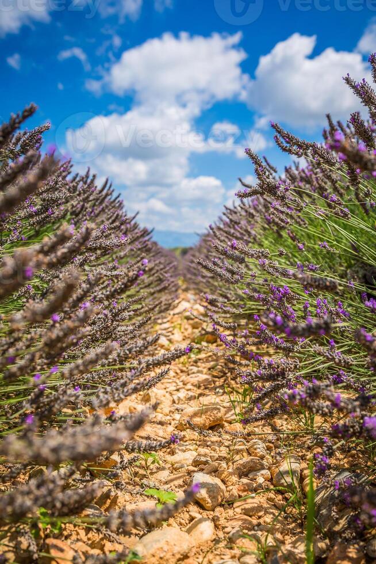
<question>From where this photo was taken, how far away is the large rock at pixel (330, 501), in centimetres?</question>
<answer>65.1 cm.</answer>
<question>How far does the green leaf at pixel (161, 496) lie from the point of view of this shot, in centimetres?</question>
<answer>67.7 cm.</answer>
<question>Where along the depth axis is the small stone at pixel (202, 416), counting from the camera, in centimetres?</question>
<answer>100.3 cm.</answer>
